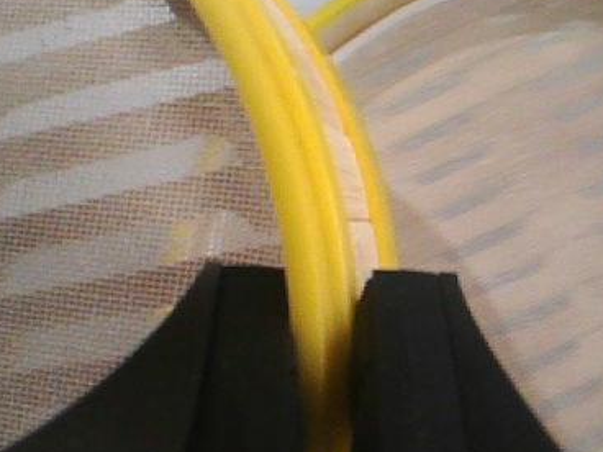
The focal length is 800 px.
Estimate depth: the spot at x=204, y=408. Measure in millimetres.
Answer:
It's 86 millimetres away.
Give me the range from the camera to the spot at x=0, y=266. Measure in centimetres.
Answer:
It's 15.4 centimetres away.
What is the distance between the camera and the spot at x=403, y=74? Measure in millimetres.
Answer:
Depth: 272 millimetres.
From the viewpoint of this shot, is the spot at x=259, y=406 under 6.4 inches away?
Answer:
Yes.
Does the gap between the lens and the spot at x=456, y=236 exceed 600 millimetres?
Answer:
No.
